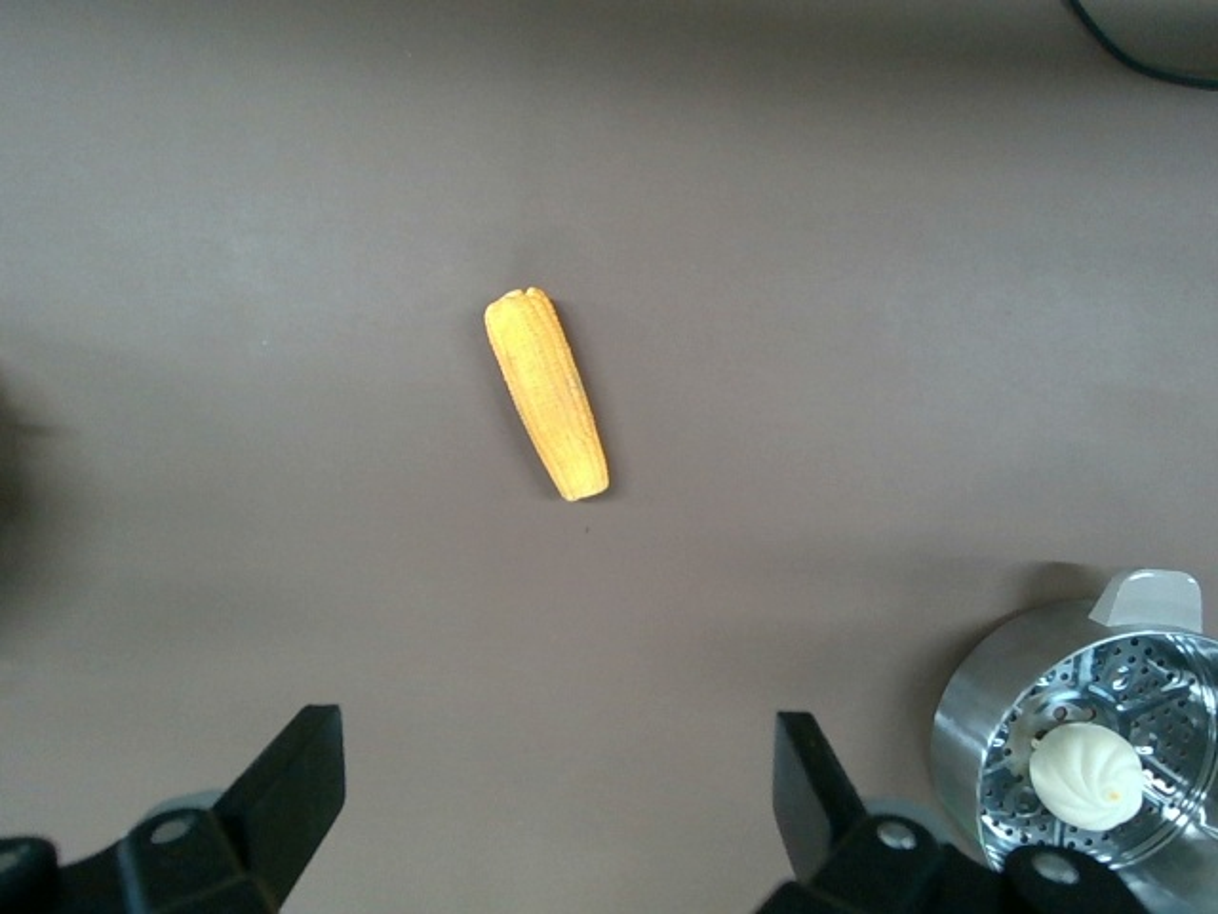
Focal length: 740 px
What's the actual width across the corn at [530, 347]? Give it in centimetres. 4.9cm.
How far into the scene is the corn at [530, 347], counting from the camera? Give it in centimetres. 50.8cm.
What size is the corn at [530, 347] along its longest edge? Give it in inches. 6.0in.
